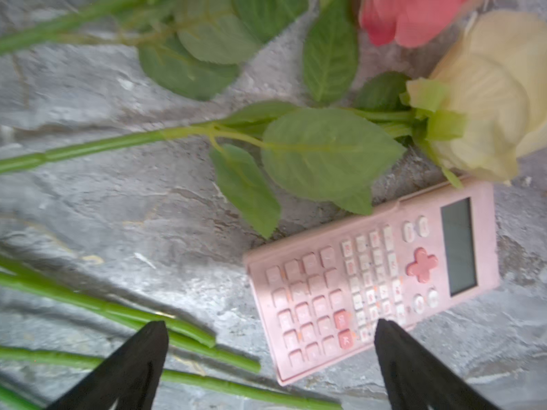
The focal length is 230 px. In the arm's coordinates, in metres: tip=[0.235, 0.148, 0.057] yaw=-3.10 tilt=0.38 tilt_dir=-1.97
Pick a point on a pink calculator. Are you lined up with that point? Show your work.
Pink calculator: pixel (373, 291)
Spot straight below the gripper: (263, 288)
Offset right in the picture ≈ 0.072 m
Offset up in the picture ≈ -0.009 m
Picture right, in the arm's axes = (cos(yaw), sin(yaw)) = (cos(-3.10), sin(-3.10)) = (-0.999, -0.042)
Picture up, in the arm's axes = (-sin(yaw), cos(yaw)) = (0.042, -0.999)
Move = offset right × picture right + offset up × picture up = 0.072 × (-0.999, -0.042) + (-0.009) × (0.042, -0.999) = (-0.072, 0.006) m
Target = tip + move = (0.235, 0.148) + (-0.072, 0.006) = (0.163, 0.154) m
Length of the move = √((-0.072)² + 0.006²) = 0.072 m
Lined up (within 0.02 m)? 0.072 ≥ 0.02, so no
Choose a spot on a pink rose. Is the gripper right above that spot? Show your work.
Pink rose: pixel (409, 22)
Spot straight below the gripper: (263, 288)
Offset right in the picture ≈ 0.068 m
Offset up in the picture ≈ 0.128 m
Picture right, in the arm's axes = (cos(yaw), sin(yaw)) = (cos(-3.10), sin(-3.10)) = (-0.999, -0.042)
Picture up, in the arm's axes = (-sin(yaw), cos(yaw)) = (0.042, -0.999)
Move = offset right × picture right + offset up × picture up = 0.068 × (-0.999, -0.042) + 0.128 × (0.042, -0.999) = (-0.063, -0.131) m
Target = tip + move = (0.235, 0.148) + (-0.063, -0.131) = (0.172, 0.017) m
Length of the move = √((-0.063)² + (-0.131)²) = 0.145 m
Lined up (within 0.02 m)? 0.145 ≥ 0.02, so no
